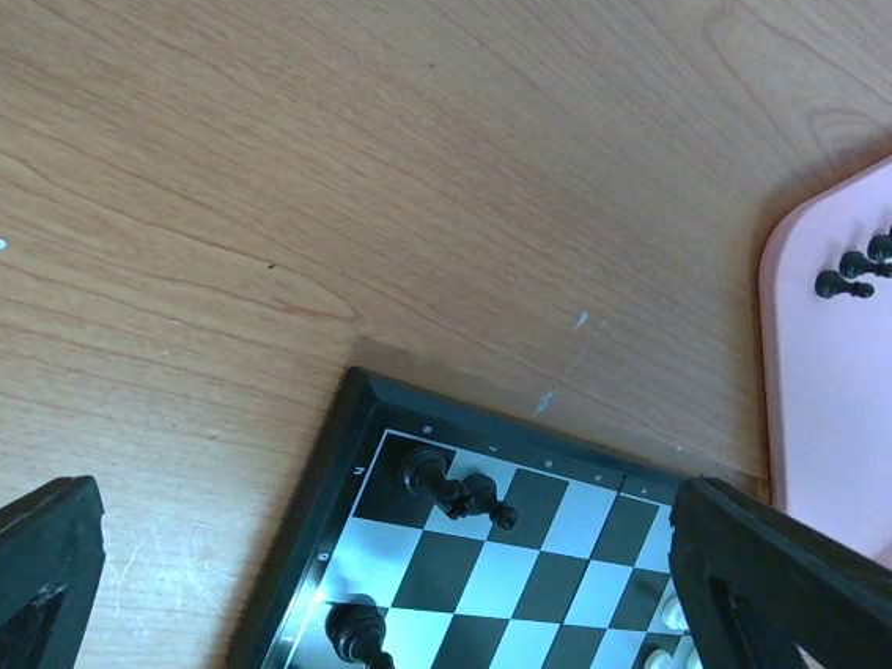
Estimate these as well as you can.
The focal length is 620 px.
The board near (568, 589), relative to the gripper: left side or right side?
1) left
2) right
2)
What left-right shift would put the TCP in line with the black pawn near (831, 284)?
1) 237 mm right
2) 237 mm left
1)
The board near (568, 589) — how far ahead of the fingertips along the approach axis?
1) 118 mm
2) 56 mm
1)
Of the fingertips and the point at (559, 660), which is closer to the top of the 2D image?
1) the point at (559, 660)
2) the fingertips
2)
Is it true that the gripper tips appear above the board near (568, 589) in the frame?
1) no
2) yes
2)
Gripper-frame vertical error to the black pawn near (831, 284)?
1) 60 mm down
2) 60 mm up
1)
